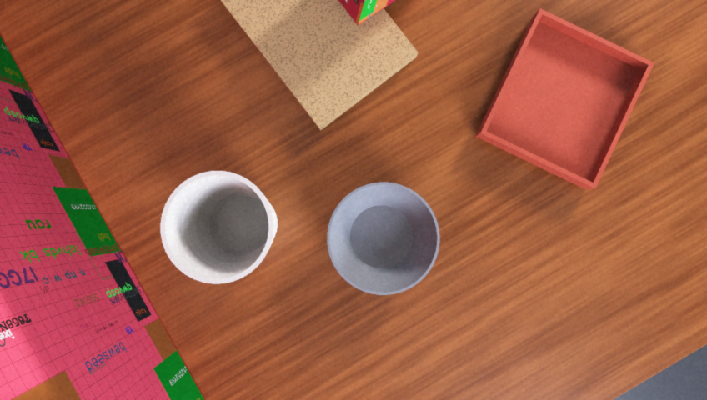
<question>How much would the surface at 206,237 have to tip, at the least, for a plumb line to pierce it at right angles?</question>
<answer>Approx. 82 degrees.</answer>
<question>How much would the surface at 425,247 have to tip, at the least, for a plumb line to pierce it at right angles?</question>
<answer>Approx. 54 degrees.</answer>
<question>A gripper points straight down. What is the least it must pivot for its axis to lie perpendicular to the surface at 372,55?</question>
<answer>Approx. 0 degrees.</answer>
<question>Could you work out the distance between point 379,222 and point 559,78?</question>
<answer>Approx. 189 millimetres.</answer>
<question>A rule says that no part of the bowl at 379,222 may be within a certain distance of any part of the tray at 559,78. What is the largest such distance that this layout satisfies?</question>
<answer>Approx. 71 millimetres.</answer>
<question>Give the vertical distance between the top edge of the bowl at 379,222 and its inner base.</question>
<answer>Approx. 22 millimetres.</answer>
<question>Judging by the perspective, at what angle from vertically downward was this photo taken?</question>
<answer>Approx. 2 degrees.</answer>
